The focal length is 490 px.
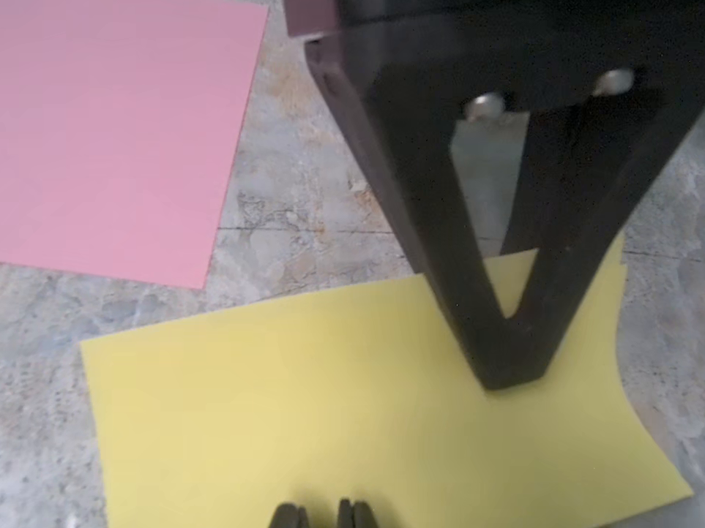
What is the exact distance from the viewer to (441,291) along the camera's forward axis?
9.8 cm

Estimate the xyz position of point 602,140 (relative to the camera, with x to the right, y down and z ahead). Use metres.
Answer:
(0.044, -0.020, 0.091)

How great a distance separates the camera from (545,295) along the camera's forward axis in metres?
0.105

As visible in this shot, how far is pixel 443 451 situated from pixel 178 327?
66 mm

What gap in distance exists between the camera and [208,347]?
4.42 inches

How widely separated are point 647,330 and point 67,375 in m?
0.144

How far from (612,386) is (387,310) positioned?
57 mm

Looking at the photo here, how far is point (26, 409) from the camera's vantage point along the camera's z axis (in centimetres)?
10.1

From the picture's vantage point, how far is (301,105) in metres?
0.159

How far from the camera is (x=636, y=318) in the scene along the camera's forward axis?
13.7cm

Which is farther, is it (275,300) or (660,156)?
(275,300)

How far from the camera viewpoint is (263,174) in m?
0.143

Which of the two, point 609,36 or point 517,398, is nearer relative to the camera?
point 609,36

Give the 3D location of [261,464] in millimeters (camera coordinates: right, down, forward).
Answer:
(-19, 39, 102)

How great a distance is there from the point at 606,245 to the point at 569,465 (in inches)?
1.85

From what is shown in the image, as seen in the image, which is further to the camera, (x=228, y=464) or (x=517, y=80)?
(x=228, y=464)

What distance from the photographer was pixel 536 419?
0.117m

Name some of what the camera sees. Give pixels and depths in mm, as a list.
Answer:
- sheet [281, 421]: 107 mm
- flat pink square paper [25, 116]: 144 mm
